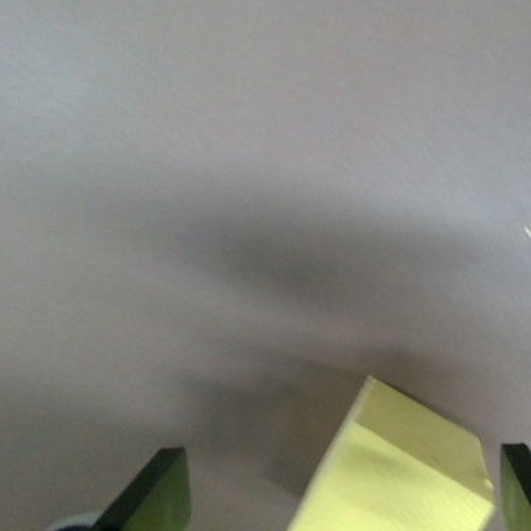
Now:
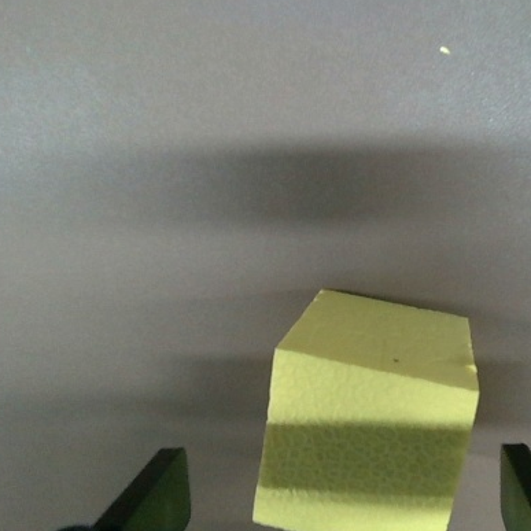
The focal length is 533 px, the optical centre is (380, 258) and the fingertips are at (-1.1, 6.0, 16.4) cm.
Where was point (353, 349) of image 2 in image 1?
[404, 439]
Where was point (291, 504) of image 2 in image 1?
out of view
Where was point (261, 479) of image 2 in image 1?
[297, 521]
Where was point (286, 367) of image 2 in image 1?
[355, 437]
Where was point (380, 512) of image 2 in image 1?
out of view
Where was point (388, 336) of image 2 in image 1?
[426, 436]
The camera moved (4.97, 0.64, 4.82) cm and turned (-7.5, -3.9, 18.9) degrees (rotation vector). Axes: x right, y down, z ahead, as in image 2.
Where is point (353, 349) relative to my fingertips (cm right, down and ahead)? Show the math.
Match in image 1: (404, 439)
Lens distortion: small
Without the rotation = (404, 439) rotated by (7.5, 3.9, -18.9) degrees = (483, 344)
Parallax in x = 483 - 353 = 130 px
Pixels from centre = 483 - 380 = 103 px
Depth = (focal length · move right - pixels from centre · move ahead) / parallax = (533 · 4.97 - 103 · 4.82) / 130 = (2649.01 - 496.46) / 130 = 2152.55 / 130 = 16.6 cm
Right of the camera = (x - centre x) · depth / focal length = (353 - 380) · 16.6 / 533 = -0.8 cm
Down from the camera = (y - centre y) · depth / focal length = (349 - 258) · 16.6 / 533 = 2.8 cm
Offset = (right, down, depth) - fingertips = (-0.8, 2.8, 16.6) - (-1.1, 6.0, 16.4) = (0.3, -3.2, 0.2) cm
Between the fingers? no
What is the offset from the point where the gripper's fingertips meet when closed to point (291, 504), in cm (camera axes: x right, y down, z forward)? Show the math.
Match in image 1: out of view, so can't triangulate
Depth ≈ 16.4 cm
Right of the camera = (x - centre x) · depth / focal length = (291 - 380) · 16.4 / 533 = -2.7 cm
Down from the camera = (y - centre y) · depth / focal length = (504 - 258) · 16.4 / 533 = 7.6 cm
Offset = (right, down, depth) - fingertips = (-2.7, 7.6, 16.4) - (-1.1, 6.0, 16.4) = (-1.6, 1.6, 0.0) cm
Between the fingers? maybe
